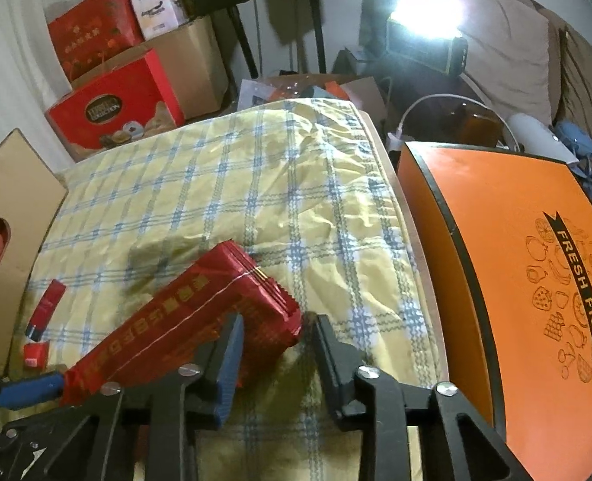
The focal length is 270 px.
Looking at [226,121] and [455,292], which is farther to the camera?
[226,121]

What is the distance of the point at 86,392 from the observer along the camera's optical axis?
0.10 m

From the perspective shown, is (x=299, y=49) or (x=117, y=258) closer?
(x=117, y=258)

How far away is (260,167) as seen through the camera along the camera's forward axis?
201 millimetres

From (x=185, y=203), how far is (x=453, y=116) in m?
0.35

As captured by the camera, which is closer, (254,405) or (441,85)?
(254,405)

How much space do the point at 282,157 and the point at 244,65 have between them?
0.87 m

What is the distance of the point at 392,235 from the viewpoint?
15.3 cm

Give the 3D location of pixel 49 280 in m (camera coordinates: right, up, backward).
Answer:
(-0.222, -0.034, -0.161)

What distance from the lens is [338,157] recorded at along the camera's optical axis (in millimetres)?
196

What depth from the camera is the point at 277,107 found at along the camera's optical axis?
259mm

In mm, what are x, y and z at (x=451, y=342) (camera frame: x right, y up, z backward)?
(85, -54, -119)

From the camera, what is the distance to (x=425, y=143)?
18.7 centimetres

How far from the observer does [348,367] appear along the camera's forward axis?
82 mm

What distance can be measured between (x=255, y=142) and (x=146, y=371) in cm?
19.6

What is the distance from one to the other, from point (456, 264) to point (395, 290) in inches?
1.55

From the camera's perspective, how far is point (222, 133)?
0.24m
